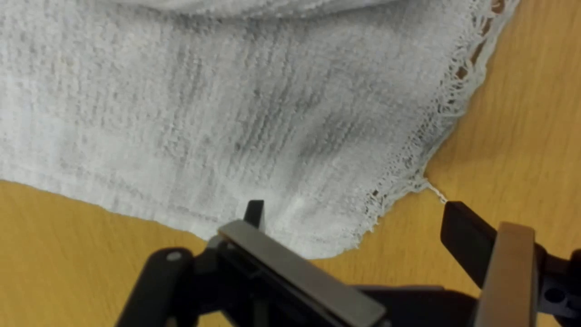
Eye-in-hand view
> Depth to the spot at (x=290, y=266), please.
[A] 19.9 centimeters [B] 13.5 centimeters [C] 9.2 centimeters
C
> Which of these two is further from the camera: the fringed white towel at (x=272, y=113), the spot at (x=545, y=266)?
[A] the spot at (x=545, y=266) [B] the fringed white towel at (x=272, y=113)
B
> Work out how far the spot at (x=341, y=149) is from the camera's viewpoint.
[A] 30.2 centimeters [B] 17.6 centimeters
B
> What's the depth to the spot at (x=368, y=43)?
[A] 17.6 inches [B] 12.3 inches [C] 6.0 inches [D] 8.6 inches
C
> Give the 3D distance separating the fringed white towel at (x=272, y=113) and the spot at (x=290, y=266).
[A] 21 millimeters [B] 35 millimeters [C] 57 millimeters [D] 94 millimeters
D
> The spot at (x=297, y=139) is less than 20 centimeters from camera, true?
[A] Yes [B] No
A
